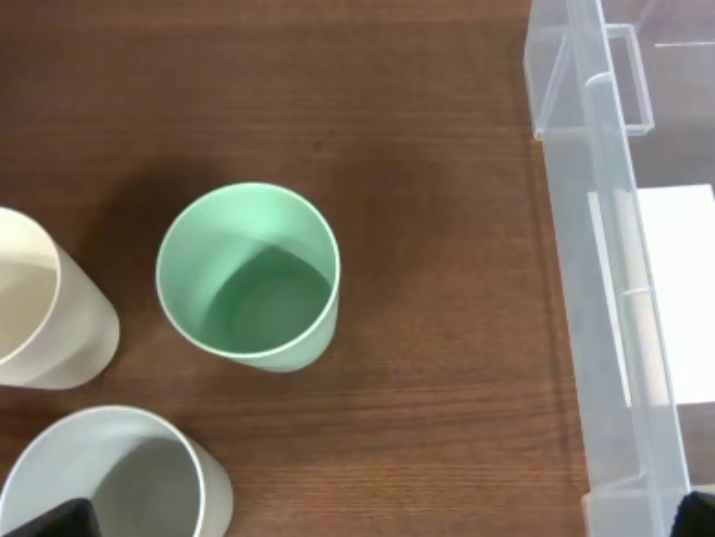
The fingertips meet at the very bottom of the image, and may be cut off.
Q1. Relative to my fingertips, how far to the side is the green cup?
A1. Left: 8 cm

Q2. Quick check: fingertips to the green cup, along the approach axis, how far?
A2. 22 cm

